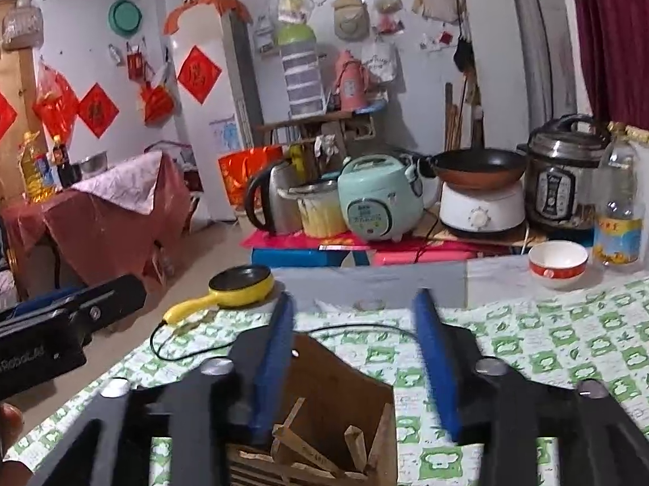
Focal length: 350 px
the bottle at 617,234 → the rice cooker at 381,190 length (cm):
54.9
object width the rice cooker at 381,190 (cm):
21.3
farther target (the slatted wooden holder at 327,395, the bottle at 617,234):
bottle
